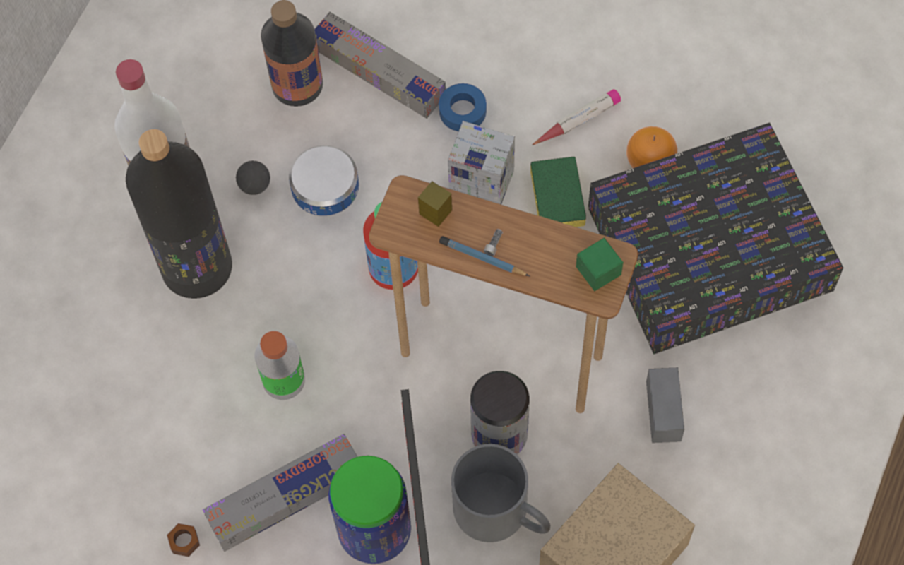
How far is the box at 277,494 from me, looking through this camera?
Answer: 203 cm.
What's the depth of the ball at 253,177 in this frame?
Answer: 219 cm.
Depth of the spot at pixel 234,532 from the viewer?
Answer: 201 cm.
Guess how far the can at 323,180 is from the lens.
Answer: 220 cm.
What distance separates the spot at pixel 871,287 from the camera?
Answer: 216 cm.
Does the gap between the lens and the spot at pixel 665,512 exceed 100 cm? Yes or no?
Answer: Yes.
The jar at 370,509 is how far from the camera?
Answer: 190 cm.
